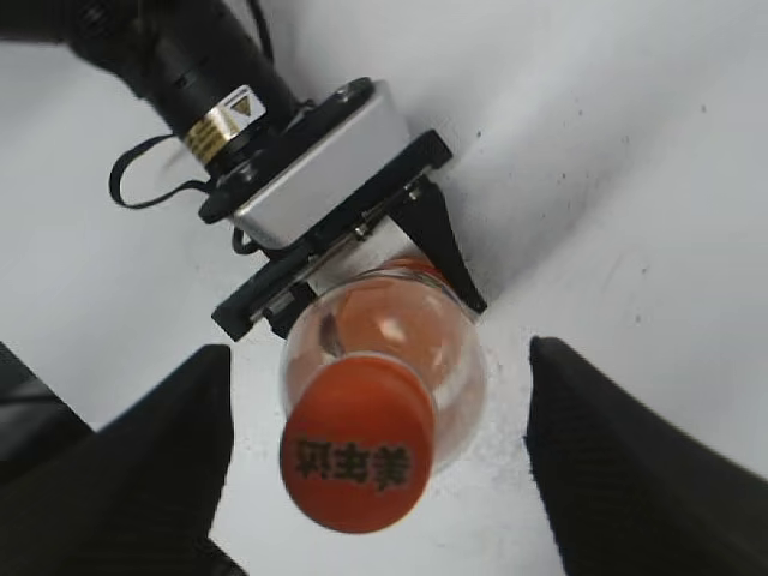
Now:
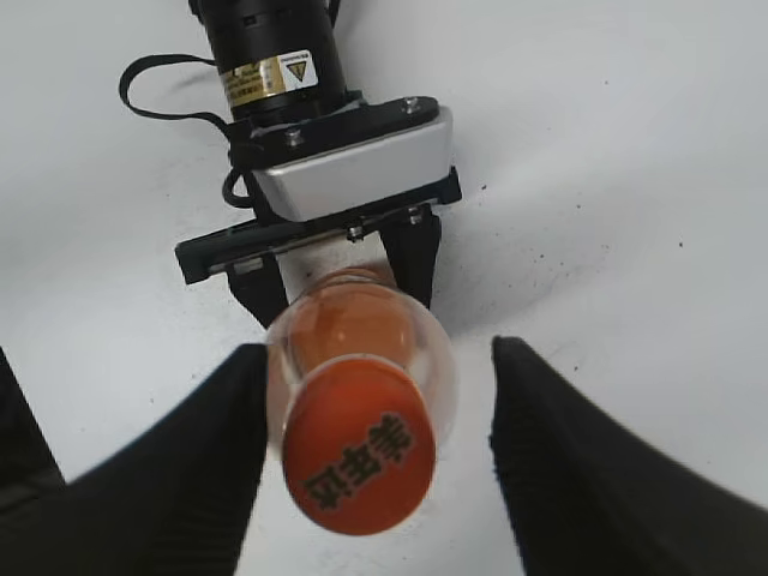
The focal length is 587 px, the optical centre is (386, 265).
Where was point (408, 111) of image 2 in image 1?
[344, 99]
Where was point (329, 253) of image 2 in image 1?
[359, 258]
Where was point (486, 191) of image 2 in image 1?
[482, 137]
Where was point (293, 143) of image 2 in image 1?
[248, 178]
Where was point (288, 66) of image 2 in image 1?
[232, 107]
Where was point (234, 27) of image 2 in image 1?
[171, 94]
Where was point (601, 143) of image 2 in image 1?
[577, 38]
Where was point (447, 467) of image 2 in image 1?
hidden
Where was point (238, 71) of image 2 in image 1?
[192, 132]
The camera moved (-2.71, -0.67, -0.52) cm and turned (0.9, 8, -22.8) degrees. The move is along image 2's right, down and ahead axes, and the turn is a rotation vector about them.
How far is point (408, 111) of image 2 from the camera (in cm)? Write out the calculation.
Match in image 1: (344, 99)
Lens distortion: small
With the camera's turn undone = (344, 99) rotated by (-0.9, -8, 22.8) degrees = (330, 87)
Disparity in x = 330 − 408 = -78 px
Pixels from centre = 330 − 386 = -56 px
Depth = (focal length × move right − pixels from centre × move ahead) ÷ disparity = (587 × (-2.71) − (-56) × (-0.52)) ÷ (-78) = (-1590.77 − 29.12) ÷ (-78) = -1619.89 ÷ (-78) = 20.8 cm
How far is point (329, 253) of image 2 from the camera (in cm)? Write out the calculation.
Match in image 1: (359, 258)
Lens distortion: small
With the camera's turn undone = (359, 258) rotated by (-0.9, -8, 22.8) degrees = (281, 241)
Disparity in x = 281 − 329 = -48 px
Pixels from centre = 281 − 386 = -105 px
Depth = (focal length × move right − pixels from centre × move ahead) ÷ disparity = (587 × (-2.71) − (-105) × (-0.52)) ÷ (-48) = (-1590.77 − 54.6) ÷ (-48) = -1645.37 ÷ (-48) = 34.3 cm
